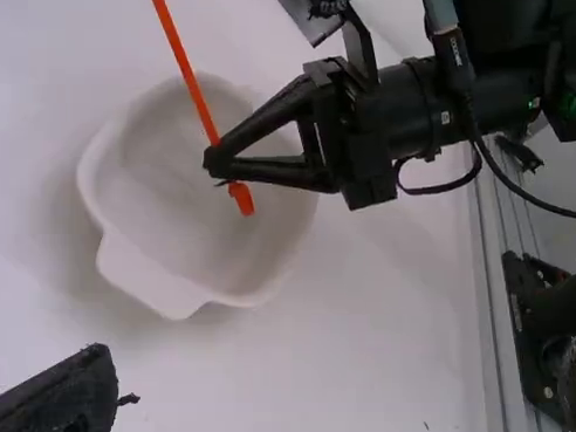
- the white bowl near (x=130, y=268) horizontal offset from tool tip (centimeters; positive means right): -10.6
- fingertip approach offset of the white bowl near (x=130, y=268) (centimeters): 12.3
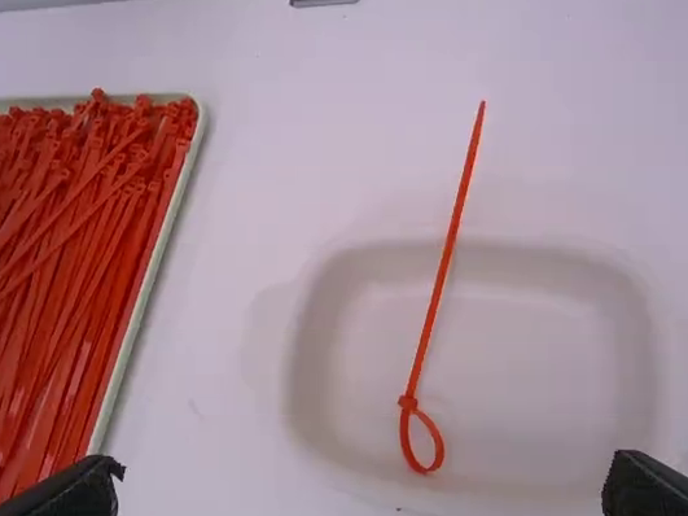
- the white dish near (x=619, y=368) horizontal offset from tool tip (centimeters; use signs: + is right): 13.5
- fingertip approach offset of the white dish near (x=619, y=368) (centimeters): 15.4
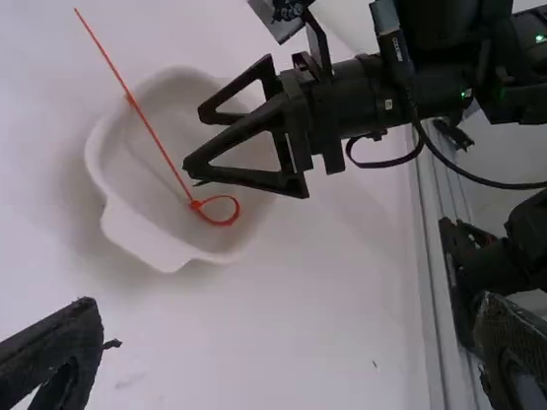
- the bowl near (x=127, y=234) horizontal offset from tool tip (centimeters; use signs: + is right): -9.8
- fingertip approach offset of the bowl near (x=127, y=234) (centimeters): 12.4
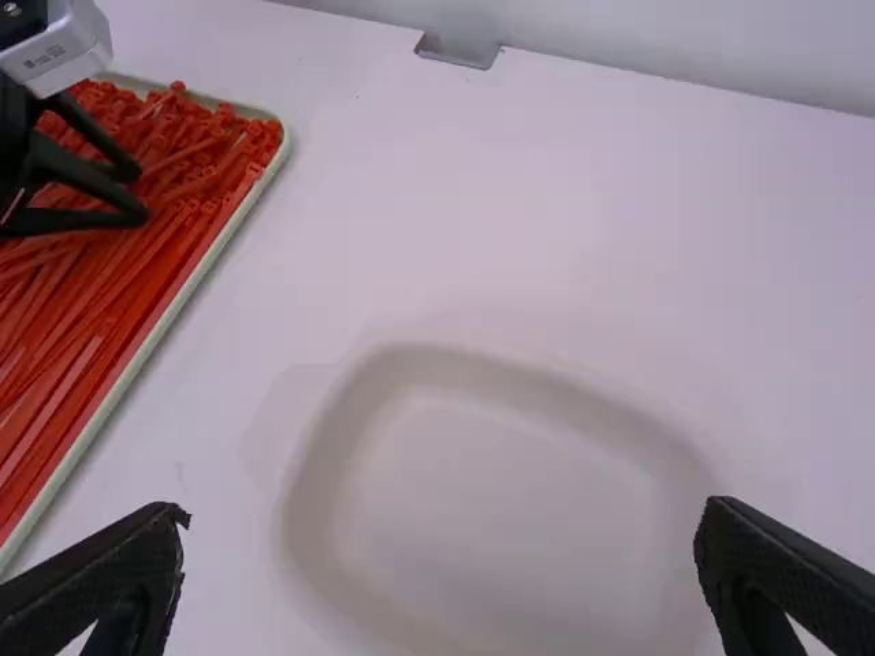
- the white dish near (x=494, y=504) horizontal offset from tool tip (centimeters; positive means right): 2.6
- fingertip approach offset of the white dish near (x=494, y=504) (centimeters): 13.2
